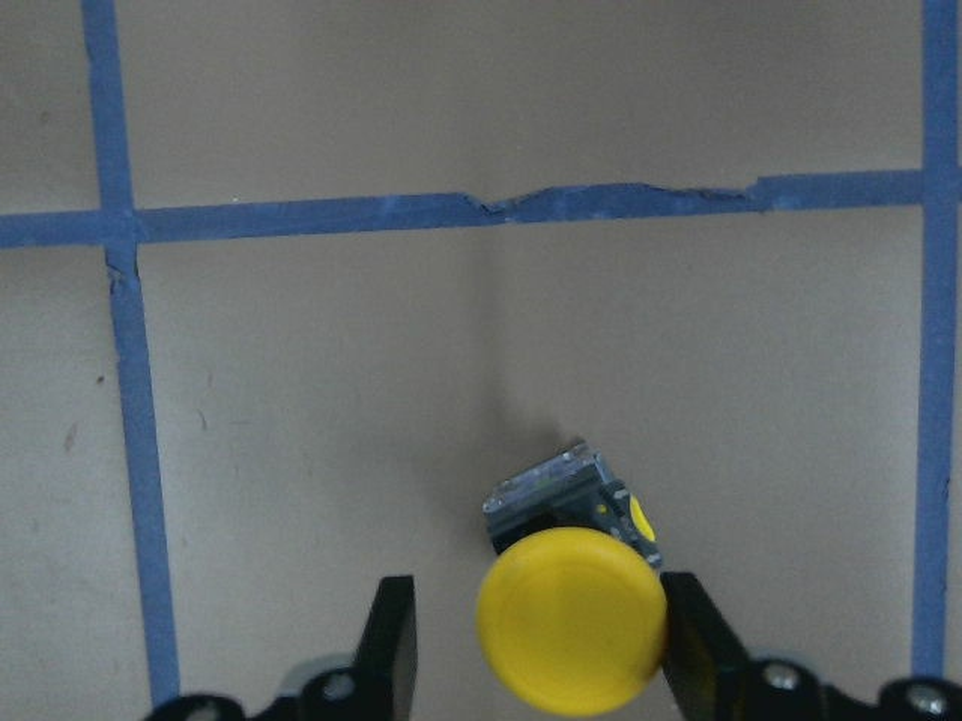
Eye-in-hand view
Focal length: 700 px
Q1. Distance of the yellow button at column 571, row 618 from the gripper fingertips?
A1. The yellow button at column 571, row 618 is 1.4 cm away.

